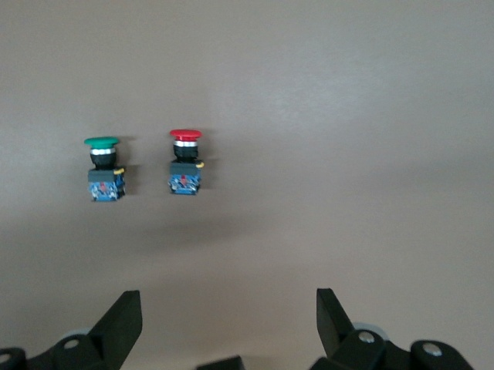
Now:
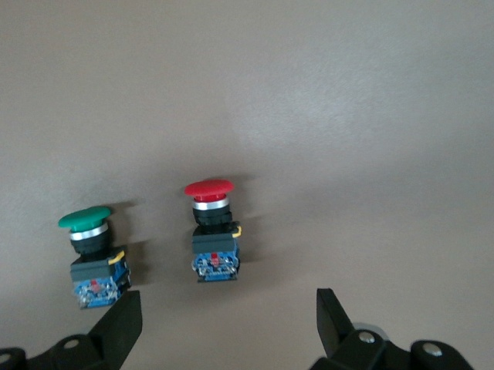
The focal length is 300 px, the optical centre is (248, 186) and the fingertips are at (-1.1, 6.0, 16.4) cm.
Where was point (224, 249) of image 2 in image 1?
[190, 173]
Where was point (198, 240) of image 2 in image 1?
[174, 165]
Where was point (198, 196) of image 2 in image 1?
[178, 136]
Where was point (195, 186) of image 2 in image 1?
[177, 131]
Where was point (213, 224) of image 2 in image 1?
[185, 156]
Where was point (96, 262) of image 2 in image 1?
[105, 171]
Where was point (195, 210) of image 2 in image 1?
[175, 145]
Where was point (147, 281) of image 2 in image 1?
[137, 192]
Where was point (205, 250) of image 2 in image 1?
[178, 172]
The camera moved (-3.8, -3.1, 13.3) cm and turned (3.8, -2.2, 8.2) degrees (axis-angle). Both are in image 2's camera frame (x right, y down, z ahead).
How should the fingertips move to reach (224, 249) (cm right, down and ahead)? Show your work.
In image 1: (190, 173)
Lens distortion: small
Corrected for the turn = (190, 173) rotated by (-3.8, 2.2, -8.2) degrees = (202, 200)
Parallax in y = 200 - 249 = -49 px
Pixels from centre = 200 - 186 = 14 px
Depth = (focal length * move down - pixels from centre * move ahead) / parallax = (300 * (-3.1) - 14 * 13.3) / (-49) = (-930 - 186.2) / (-49) = -1116.2 / (-49) = 22.8 cm
Right of the camera = (x - centre x) * depth / focal length = (224 - 248) * 22.8 / 300 = -1.8 cm
Down from the camera = (y - centre y) * depth / focal length = (249 - 186) * 22.8 / 300 = 4.8 cm
Offset = (right, down, depth) - fingertips = (-1.8, 4.8, 22.8) - (-1.1, 6.0, 16.4) = (-0.7, -1.2, 6.4) cm
Between the fingers? no
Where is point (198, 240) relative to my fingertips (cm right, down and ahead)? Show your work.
In image 1: (174, 165)
Lens distortion: small
Corrected for the turn = (174, 165) rotated by (-3.8, 2.2, -8.2) degrees = (185, 195)
Parallax in y = 195 - 240 = -45 px
Pixels from centre = 195 - 186 = 9 px
Depth = (focal length * move down - pixels from centre * move ahead) / parallax = (300 * (-3.1) - 9 * 13.3) / (-45) = (-930 - 119.7) / (-45) = -1049.7 / (-45) = 23.3 cm
Right of the camera = (x - centre x) * depth / focal length = (198 - 248) * 23.3 / 300 = -3.9 cm
Down from the camera = (y - centre y) * depth / focal length = (240 - 186) * 23.3 / 300 = 4.2 cm
Offset = (right, down, depth) - fingertips = (-3.9, 4.2, 23.3) - (-1.1, 6.0, 16.4) = (-2.8, -1.8, 6.9) cm
Between the fingers? no
